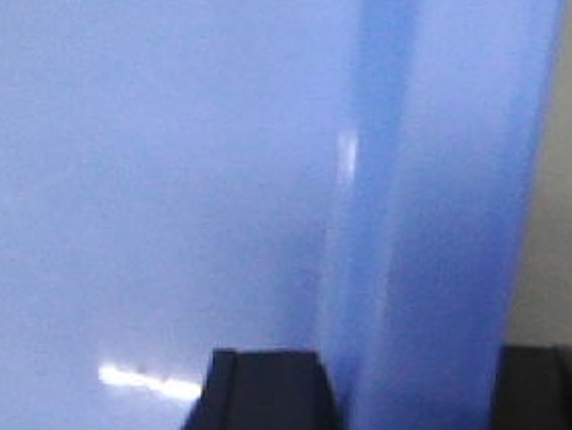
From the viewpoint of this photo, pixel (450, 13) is 10.0 centimeters away.
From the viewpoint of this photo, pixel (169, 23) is 17.0 centimeters away.
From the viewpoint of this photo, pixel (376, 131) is 15.7 centimeters away.
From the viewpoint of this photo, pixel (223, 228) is 17.5 centimeters away.
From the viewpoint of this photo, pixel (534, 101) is 9.8 centimeters away.
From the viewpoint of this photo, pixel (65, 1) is 17.0 centimeters away.
